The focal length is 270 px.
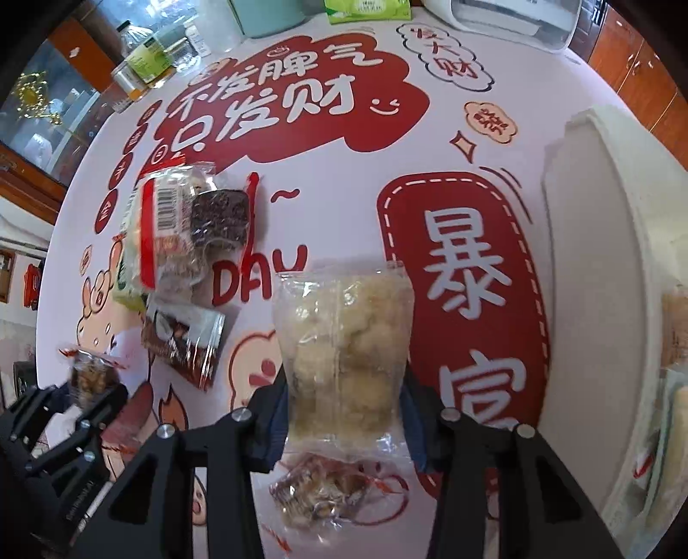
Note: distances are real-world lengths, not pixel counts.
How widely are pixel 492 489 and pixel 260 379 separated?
0.159 m

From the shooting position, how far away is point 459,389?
5.01 inches

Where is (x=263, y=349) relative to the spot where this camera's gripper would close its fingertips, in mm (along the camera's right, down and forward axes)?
(-49, -5, 19)

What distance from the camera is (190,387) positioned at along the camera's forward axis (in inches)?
5.90

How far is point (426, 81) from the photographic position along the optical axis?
0.179 m

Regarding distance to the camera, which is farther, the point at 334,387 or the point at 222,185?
the point at 222,185

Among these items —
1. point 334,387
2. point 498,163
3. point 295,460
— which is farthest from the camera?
point 498,163

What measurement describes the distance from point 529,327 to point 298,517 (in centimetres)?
16.9

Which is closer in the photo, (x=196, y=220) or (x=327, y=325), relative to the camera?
(x=327, y=325)

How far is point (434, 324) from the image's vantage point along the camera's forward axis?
0.450ft

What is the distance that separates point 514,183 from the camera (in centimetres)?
14.7

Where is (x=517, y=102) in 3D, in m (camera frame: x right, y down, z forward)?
(0.170, -0.190, 0.162)

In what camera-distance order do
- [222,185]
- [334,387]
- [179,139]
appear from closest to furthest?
[334,387] → [222,185] → [179,139]

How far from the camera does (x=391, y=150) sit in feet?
0.540

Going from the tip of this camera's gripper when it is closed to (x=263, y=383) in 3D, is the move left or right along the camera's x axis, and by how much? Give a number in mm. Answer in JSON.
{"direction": "left", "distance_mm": 49}

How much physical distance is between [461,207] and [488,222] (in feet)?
0.066

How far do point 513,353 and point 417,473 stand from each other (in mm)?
87

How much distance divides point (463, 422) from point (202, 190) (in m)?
0.190

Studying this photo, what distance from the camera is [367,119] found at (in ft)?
0.573

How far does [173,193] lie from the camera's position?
141 millimetres

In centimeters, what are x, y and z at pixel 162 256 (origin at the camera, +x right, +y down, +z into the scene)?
(-11.4, -2.5, 13.4)

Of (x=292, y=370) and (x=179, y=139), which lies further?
(x=179, y=139)

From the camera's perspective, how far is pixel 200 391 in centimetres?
14.8

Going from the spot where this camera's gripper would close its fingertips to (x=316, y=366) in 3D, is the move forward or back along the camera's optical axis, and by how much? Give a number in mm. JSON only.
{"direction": "back", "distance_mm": 31}

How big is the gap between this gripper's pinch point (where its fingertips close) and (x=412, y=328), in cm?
4.1

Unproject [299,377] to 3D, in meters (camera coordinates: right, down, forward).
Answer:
(-0.018, 0.032, 0.098)

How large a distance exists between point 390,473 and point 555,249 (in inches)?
6.71
